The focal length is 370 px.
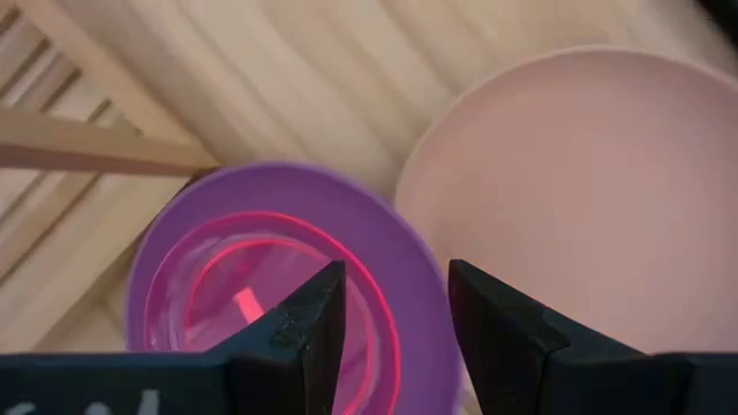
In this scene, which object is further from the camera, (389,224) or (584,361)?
(389,224)

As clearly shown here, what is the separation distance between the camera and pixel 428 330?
0.660 feet

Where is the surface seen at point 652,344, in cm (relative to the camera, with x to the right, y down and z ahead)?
(16.8, 7.9, 21.8)

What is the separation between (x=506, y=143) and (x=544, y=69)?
4.7 centimetres

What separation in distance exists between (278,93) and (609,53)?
0.193 metres

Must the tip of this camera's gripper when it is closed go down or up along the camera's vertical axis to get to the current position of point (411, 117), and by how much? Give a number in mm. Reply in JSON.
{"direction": "up", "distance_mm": 73}

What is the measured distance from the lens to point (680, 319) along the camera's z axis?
21.6cm

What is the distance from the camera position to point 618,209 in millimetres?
216

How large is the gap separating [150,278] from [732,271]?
0.337 m

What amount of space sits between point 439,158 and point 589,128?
0.087 m

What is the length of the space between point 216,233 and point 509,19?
0.210m

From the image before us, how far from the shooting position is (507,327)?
71mm

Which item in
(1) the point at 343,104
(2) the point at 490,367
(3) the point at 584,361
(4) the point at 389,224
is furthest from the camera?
(1) the point at 343,104

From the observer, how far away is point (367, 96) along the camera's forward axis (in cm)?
22.3

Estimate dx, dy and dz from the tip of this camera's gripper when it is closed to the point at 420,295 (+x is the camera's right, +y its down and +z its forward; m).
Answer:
(0.019, 0.028, 0.092)

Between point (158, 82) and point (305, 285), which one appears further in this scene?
point (158, 82)

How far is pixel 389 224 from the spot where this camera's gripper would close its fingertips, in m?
0.090

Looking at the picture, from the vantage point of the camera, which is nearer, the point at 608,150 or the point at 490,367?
the point at 490,367

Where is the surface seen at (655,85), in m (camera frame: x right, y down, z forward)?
(0.164, -0.070, 0.211)

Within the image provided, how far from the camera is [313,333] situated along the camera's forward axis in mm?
64

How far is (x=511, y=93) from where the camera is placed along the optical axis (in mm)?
217

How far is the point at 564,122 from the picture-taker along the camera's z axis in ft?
0.707

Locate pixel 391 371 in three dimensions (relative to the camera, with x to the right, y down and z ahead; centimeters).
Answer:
(1.4, 9.2, 21.2)

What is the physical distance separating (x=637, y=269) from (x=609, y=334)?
0.042 m

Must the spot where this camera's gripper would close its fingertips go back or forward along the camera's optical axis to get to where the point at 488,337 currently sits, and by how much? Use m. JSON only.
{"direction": "back", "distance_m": 0.029}

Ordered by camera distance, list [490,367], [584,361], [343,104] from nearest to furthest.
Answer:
[584,361] < [490,367] < [343,104]

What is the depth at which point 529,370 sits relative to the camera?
64 mm
